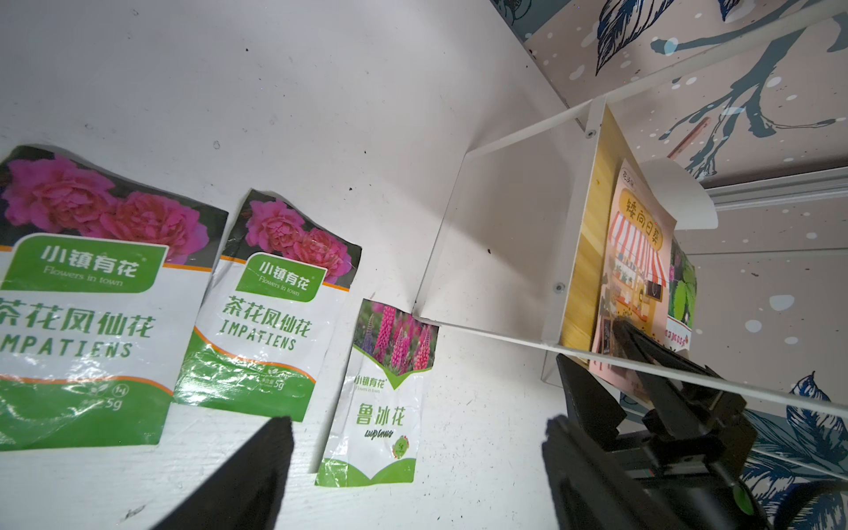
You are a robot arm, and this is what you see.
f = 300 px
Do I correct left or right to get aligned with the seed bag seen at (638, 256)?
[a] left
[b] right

[b]

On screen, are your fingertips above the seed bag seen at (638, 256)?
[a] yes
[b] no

[b]

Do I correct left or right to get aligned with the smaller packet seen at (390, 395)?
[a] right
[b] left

[b]

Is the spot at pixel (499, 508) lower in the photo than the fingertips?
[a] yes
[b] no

[a]

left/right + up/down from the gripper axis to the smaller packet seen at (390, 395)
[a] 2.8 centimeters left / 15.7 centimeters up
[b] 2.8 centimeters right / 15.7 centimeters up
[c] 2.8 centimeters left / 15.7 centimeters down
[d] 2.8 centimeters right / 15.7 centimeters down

[c]

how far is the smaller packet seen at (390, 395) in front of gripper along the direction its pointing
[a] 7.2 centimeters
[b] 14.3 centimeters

[b]

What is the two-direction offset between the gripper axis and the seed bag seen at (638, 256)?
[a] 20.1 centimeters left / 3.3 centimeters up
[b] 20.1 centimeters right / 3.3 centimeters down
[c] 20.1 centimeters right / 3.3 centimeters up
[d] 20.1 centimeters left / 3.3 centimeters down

[b]

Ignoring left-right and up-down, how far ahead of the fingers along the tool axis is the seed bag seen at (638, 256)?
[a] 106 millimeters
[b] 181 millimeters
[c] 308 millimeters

[b]

